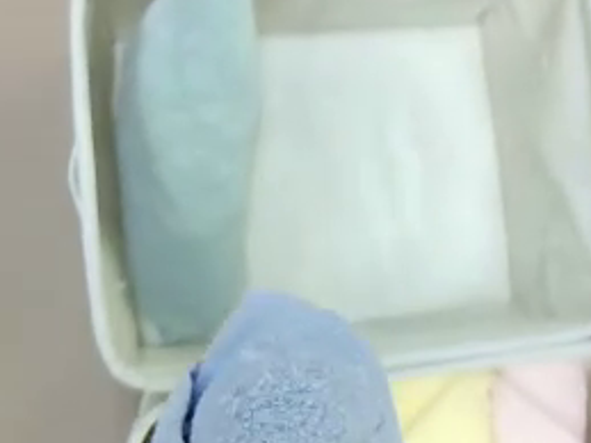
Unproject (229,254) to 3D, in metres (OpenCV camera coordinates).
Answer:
(-0.037, 0.018, 0.468)

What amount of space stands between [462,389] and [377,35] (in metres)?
0.239

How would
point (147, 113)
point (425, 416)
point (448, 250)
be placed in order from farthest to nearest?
point (448, 250), point (425, 416), point (147, 113)

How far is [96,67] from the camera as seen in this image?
1.335 feet

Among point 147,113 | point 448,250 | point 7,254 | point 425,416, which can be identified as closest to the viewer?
point 147,113

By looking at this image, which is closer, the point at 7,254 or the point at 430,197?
the point at 7,254

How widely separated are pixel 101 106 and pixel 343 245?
192 millimetres

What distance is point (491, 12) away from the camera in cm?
52.6

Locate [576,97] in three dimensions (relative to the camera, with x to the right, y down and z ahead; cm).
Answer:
(16.0, -7.3, 45.5)

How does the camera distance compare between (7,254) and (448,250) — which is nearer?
(7,254)

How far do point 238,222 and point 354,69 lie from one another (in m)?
0.150

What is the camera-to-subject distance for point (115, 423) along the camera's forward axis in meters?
0.508

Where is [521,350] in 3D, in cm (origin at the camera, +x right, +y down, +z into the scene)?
(11.7, 6.5, 41.4)

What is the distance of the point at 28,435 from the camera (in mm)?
499

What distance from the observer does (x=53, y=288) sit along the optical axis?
1.666 ft

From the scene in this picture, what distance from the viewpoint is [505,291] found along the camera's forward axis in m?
0.547

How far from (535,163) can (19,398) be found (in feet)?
1.169

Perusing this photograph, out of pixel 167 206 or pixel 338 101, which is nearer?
pixel 167 206

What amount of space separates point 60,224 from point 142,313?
0.081 m

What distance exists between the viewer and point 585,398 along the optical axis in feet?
1.519

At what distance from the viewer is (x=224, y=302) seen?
0.490 m

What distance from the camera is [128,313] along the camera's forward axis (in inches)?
18.30

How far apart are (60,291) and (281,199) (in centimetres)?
15.2
